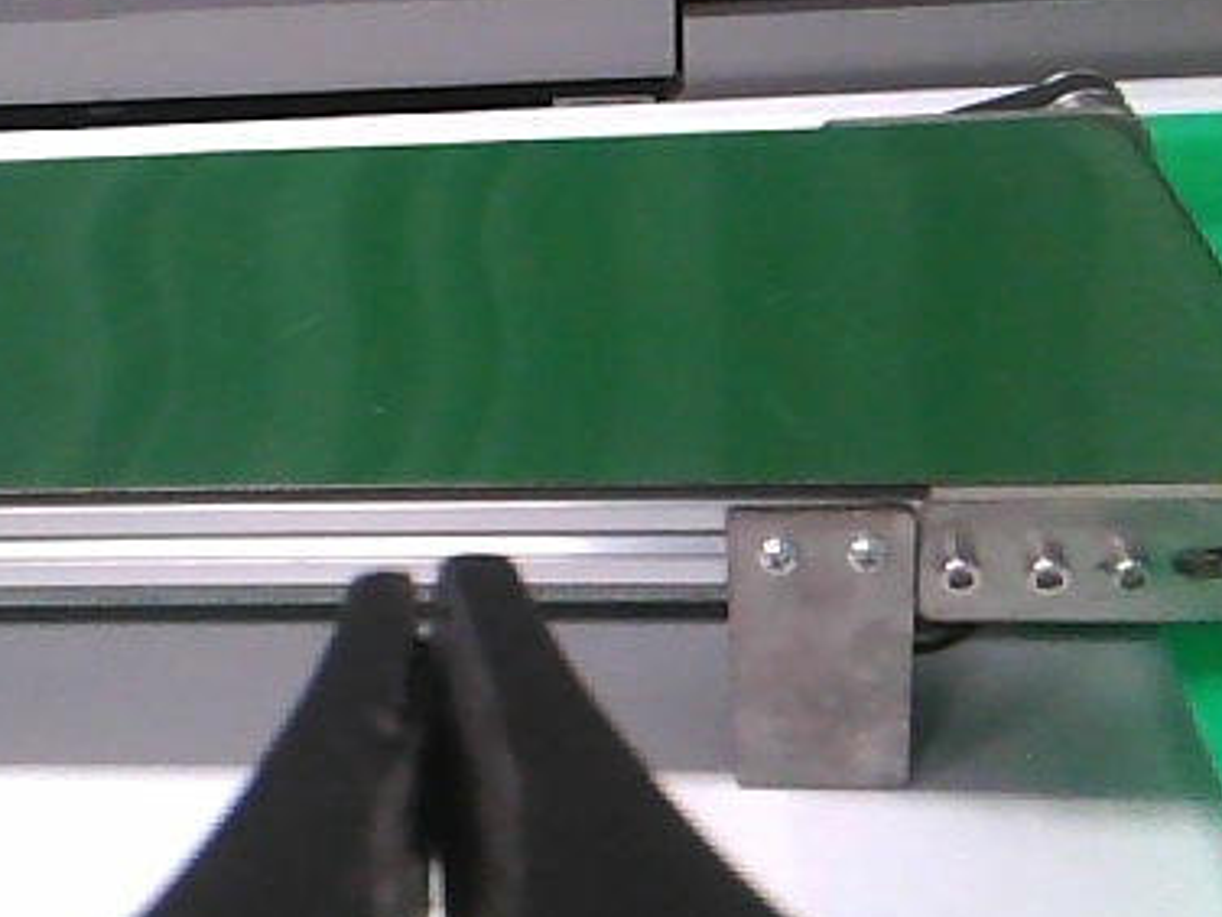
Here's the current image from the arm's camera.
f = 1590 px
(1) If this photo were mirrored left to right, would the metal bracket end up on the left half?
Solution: Yes.
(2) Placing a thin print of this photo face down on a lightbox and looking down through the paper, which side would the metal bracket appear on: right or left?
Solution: Left.
